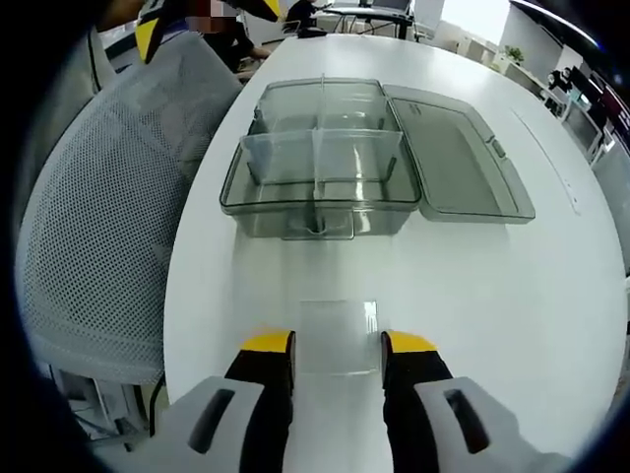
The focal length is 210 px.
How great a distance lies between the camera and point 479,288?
0.129 metres

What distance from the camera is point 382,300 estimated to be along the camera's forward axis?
130mm

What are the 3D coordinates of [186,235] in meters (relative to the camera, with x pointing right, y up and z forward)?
(-0.127, 0.004, 0.152)

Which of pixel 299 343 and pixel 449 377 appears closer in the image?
pixel 449 377

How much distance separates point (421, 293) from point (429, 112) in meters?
0.184

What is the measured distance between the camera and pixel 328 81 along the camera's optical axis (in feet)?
0.552

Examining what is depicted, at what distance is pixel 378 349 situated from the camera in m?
0.117

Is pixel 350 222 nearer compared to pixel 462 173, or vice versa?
pixel 350 222

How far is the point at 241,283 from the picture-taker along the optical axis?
135 mm

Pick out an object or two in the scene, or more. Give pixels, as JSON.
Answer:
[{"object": "grey mesh chair", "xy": [98, 236]}, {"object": "smoky transparent plastic compartment box", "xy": [321, 172]}, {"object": "white table", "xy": [512, 296]}]

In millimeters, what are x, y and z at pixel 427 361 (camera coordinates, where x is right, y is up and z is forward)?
(41, -51, 70)

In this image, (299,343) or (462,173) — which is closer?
(299,343)

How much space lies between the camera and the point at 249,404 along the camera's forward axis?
0.047 metres

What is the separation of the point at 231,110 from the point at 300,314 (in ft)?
0.917

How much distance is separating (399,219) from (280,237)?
8.4cm

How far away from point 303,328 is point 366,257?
0.064 meters

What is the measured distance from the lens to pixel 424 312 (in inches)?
4.93

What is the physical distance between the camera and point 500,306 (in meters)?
0.122
